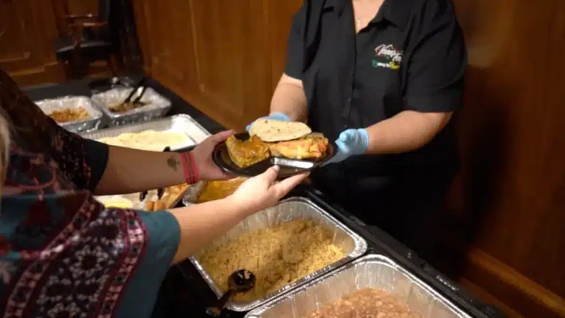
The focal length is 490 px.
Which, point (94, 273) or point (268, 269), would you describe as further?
point (268, 269)

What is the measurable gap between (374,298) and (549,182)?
2.93 ft

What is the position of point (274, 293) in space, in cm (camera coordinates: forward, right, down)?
(103, -2, 28)

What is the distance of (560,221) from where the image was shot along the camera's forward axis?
1609 millimetres

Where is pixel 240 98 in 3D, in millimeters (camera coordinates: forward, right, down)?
(3088, -266, -384)

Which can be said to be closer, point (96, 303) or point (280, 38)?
point (96, 303)

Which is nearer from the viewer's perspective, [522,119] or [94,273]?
[94,273]

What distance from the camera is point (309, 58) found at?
5.06 ft

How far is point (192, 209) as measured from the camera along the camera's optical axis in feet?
2.76

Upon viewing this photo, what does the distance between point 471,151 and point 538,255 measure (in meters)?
0.43

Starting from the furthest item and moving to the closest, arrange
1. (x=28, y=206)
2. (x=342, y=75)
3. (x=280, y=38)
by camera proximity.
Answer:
(x=280, y=38)
(x=342, y=75)
(x=28, y=206)

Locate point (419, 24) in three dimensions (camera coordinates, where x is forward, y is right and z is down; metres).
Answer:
(1.28, 0.36, -0.36)

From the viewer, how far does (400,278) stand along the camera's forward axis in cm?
105

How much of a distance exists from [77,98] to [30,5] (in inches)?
87.5

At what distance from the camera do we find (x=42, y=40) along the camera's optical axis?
4.27 meters

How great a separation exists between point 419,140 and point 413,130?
0.04 m

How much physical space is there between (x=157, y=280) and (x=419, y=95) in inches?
34.1

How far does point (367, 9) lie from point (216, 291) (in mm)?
881

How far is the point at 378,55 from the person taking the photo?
1.37m

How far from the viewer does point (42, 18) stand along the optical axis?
13.8 feet

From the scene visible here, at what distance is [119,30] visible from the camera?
4021 mm

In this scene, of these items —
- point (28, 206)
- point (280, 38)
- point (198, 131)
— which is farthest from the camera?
point (280, 38)

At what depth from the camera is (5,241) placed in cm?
62
